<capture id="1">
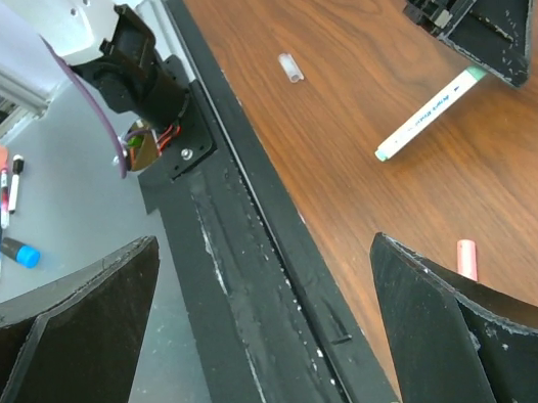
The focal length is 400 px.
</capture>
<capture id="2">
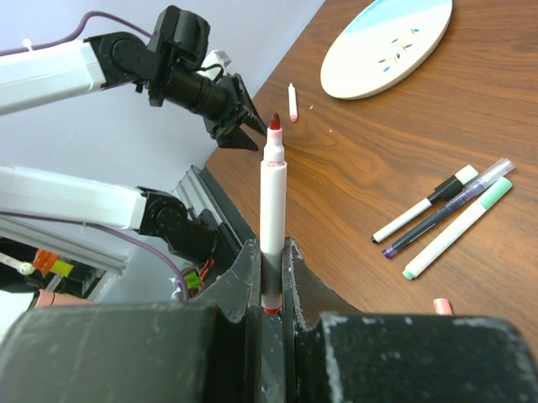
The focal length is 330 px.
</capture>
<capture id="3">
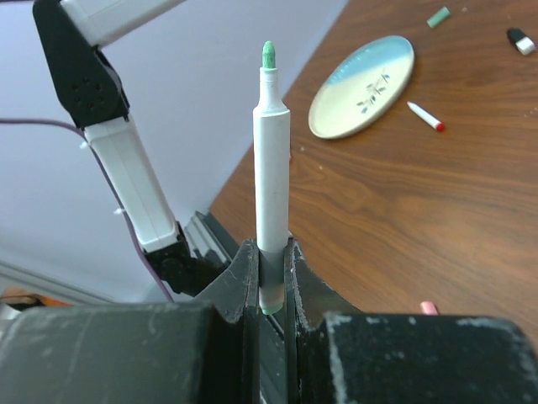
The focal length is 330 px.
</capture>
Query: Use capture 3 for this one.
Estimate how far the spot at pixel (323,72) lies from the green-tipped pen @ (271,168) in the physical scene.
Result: That's roughly 66.7 cm.
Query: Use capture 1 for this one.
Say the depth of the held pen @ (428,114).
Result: The depth is 31.0 cm.
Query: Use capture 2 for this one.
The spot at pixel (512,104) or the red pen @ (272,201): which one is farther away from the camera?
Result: The spot at pixel (512,104), by depth.
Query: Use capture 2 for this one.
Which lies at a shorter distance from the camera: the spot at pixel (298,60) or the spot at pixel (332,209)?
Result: It looks like the spot at pixel (332,209) is nearer.
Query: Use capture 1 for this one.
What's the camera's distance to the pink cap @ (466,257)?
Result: Looks like 29.0 cm.
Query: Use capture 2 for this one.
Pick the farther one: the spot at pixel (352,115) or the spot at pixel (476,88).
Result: My answer is the spot at pixel (352,115).
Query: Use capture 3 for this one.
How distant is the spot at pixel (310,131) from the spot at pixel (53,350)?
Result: I get 62.8 cm.
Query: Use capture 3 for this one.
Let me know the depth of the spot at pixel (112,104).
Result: 38.0 cm from the camera.
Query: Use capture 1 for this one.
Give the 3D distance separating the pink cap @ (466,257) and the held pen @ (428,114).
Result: Straight line: 11.1 cm.
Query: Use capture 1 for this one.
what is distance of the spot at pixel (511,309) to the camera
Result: Looks like 8.0 cm.
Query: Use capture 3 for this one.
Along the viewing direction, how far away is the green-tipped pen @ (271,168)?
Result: Somewhere near 11.5 cm.
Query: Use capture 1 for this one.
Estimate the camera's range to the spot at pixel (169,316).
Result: Somewhere near 41.3 cm.
